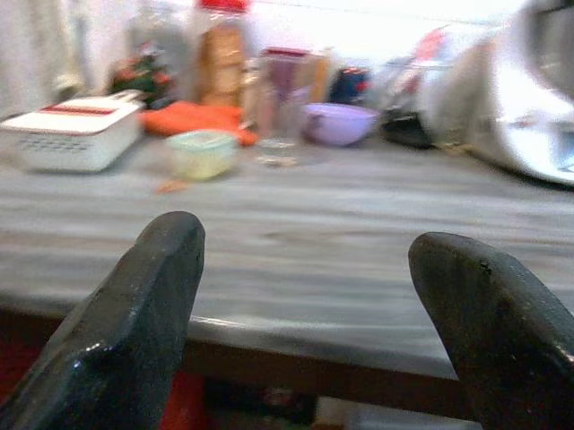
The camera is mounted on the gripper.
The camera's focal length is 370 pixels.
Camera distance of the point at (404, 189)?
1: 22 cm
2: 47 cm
2
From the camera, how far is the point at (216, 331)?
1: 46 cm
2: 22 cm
2
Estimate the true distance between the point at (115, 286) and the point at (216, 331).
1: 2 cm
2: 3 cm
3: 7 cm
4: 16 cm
4
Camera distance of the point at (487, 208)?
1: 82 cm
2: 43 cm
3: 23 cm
2
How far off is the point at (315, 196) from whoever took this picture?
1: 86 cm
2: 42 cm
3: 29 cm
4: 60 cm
2
